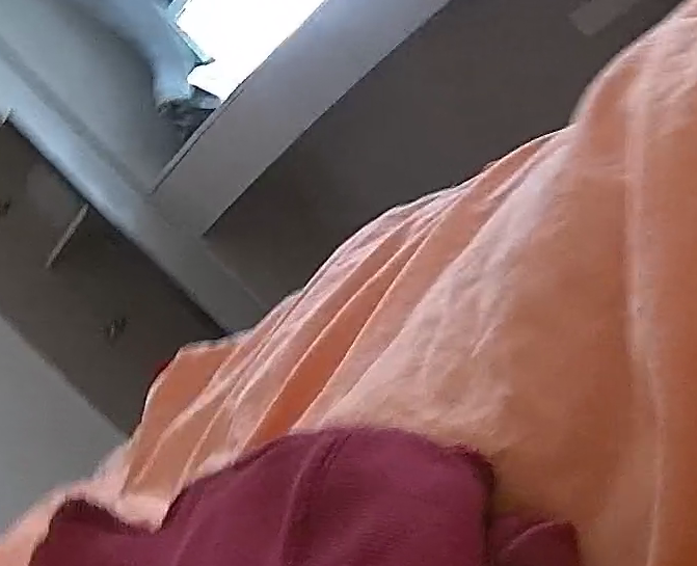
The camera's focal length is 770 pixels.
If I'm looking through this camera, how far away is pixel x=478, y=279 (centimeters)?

31.6 cm

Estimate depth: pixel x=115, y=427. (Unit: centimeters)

227.4 cm

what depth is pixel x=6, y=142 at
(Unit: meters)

2.557 m

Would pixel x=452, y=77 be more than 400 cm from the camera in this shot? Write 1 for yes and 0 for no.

0

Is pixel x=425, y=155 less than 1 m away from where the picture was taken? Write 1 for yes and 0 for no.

0

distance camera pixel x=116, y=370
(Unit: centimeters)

237.8 cm

